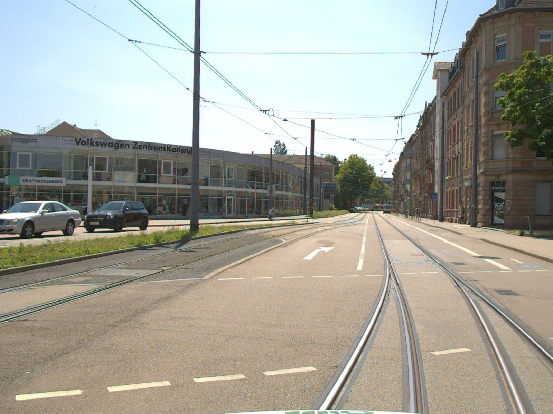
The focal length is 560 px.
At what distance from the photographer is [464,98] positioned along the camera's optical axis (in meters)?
51.4

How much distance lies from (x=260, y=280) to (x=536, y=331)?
5.68m

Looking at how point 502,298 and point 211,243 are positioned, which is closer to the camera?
point 502,298

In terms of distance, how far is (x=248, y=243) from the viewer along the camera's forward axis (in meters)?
23.1

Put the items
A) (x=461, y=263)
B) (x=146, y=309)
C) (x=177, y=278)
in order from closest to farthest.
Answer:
(x=146, y=309), (x=177, y=278), (x=461, y=263)

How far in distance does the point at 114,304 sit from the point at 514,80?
30.9m

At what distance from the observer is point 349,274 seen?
514 inches

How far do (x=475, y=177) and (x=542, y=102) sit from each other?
30.1ft

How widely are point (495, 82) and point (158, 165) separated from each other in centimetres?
3238

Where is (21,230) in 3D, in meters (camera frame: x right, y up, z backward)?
(-10.13, -0.88, -22.63)

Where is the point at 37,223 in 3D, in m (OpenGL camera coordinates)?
(-9.91, -0.63, -23.58)

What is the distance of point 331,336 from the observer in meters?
6.57

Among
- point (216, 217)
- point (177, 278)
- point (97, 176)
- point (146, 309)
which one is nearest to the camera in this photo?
point (146, 309)

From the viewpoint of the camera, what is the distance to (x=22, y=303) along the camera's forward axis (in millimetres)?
8498

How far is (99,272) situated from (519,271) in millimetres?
10894

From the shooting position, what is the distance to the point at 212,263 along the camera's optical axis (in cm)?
1469

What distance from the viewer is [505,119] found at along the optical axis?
35210 millimetres

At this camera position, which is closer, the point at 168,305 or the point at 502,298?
the point at 168,305

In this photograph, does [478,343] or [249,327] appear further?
[249,327]

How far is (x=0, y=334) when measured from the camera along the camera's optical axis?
254 inches

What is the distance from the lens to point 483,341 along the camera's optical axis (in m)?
6.50

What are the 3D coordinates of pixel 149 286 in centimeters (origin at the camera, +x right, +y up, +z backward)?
(-229, -138, -1021)

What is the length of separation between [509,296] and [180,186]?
50.2 meters
